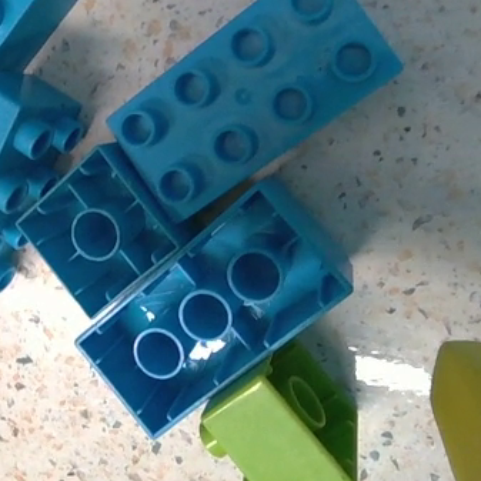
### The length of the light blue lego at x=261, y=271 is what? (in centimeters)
6.6

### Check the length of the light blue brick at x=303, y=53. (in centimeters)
6.2

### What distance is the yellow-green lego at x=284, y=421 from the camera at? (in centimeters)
12.1

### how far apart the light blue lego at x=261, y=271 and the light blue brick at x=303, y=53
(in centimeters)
5.1

